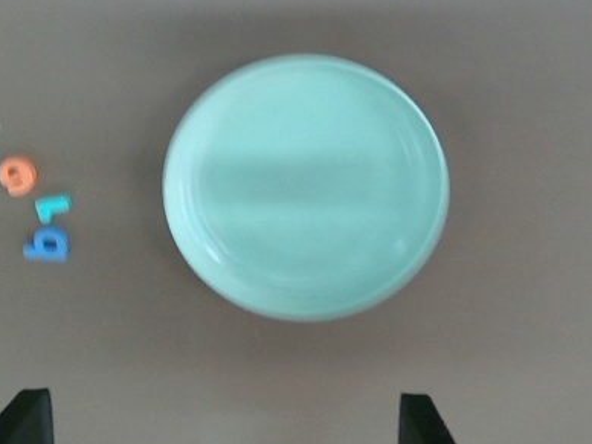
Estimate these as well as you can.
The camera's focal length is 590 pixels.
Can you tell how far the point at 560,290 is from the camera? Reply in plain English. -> As far as I can tell, the point at 560,290 is 18.9 in from the camera.
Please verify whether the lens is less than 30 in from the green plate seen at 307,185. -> yes
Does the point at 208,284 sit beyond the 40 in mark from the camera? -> no
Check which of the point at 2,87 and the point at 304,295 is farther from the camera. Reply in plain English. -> Of the point at 2,87 and the point at 304,295, the camera is farther from the point at 304,295.
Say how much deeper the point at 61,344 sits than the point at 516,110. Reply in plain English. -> Relative to the point at 516,110, the point at 61,344 is further back by 3.1 in.
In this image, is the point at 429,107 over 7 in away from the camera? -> yes
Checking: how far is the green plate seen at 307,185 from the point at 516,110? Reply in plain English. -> The real-world distance between the green plate seen at 307,185 and the point at 516,110 is approximately 6.2 in.
